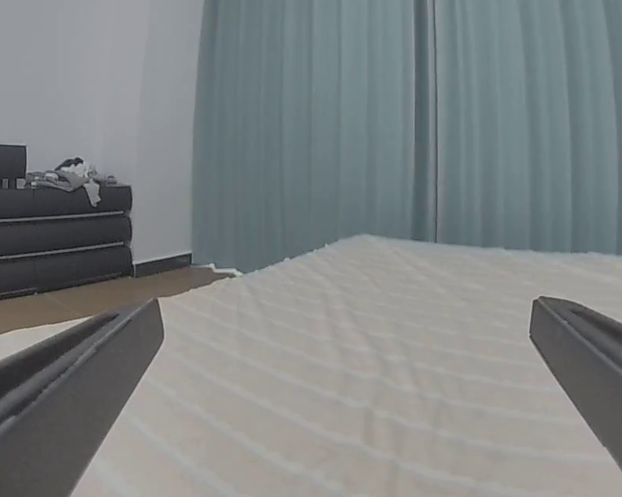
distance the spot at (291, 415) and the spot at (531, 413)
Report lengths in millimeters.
Somewhere around 327 millimeters.
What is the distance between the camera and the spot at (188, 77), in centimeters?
It's about 241.6 centimeters away.
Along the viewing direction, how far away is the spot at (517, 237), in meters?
Close to 1.668 meters.
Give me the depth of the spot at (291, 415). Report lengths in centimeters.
Maybe 57.3 centimeters.
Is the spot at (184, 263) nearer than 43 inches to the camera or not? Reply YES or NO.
NO
